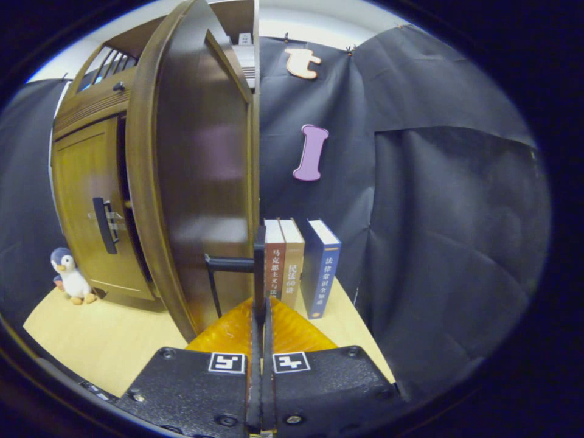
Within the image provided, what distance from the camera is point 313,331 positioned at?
92 millimetres

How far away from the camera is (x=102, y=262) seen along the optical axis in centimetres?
31.4

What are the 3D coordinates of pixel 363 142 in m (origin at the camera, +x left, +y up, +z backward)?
(-0.386, 0.446, -0.889)

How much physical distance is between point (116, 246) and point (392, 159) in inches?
41.39

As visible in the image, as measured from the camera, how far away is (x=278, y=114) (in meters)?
0.760

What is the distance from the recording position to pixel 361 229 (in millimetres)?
1019

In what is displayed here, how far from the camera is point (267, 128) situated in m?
0.770

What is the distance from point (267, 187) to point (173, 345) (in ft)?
2.570

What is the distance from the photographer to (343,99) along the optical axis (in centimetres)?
80.8

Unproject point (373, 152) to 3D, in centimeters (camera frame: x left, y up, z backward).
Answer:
(-44.5, 39.3, -90.8)

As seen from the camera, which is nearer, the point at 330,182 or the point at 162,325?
the point at 162,325

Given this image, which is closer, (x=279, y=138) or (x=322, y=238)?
(x=322, y=238)

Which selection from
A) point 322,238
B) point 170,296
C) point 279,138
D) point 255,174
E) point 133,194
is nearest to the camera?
point 133,194

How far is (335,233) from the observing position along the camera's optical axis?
102.0 cm

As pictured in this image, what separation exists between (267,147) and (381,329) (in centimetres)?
119.8

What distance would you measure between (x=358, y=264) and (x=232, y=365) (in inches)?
44.72

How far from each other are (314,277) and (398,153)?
0.683 meters

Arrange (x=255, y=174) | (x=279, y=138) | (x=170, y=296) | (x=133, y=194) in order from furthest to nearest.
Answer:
(x=279, y=138), (x=255, y=174), (x=170, y=296), (x=133, y=194)

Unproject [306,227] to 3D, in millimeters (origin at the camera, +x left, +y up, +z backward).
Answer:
(-41, -26, -540)

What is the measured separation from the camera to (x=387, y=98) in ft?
2.117

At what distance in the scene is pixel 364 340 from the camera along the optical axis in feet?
1.263

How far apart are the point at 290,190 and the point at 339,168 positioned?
0.279 m
